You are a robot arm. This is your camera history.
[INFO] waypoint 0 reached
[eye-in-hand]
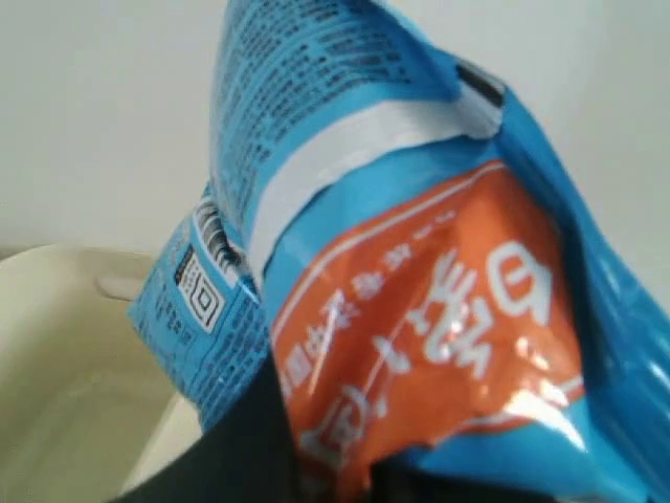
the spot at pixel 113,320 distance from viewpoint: 41.3 cm.
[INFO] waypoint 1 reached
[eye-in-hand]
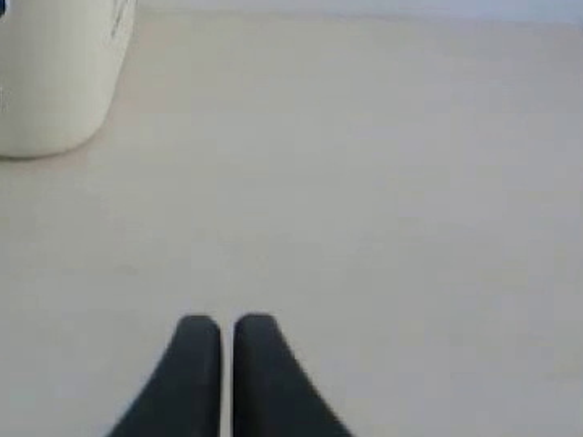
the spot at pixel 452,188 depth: 48.8 cm.
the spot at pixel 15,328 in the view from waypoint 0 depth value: 37.5 cm.
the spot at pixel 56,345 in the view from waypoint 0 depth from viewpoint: 40.6 cm.
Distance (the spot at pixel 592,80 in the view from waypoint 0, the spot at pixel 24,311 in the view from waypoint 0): 39.4 cm.
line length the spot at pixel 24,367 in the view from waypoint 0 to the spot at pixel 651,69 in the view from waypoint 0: 44.6 cm.
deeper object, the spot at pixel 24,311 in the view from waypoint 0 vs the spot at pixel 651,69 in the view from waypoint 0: The spot at pixel 24,311 in the view from waypoint 0.
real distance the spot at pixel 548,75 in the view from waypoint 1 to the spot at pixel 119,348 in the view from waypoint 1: 42.1 cm.
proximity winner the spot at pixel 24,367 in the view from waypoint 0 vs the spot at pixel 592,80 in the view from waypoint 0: The spot at pixel 592,80 in the view from waypoint 0.
